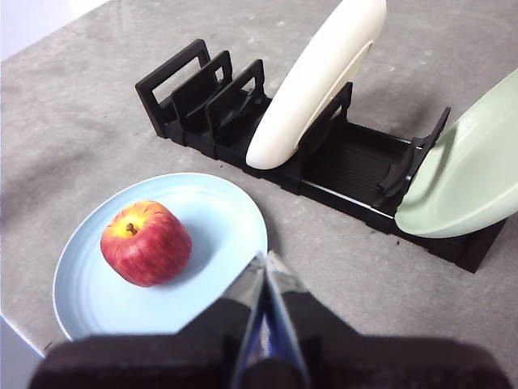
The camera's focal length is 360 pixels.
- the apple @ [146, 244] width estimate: 7.5 cm
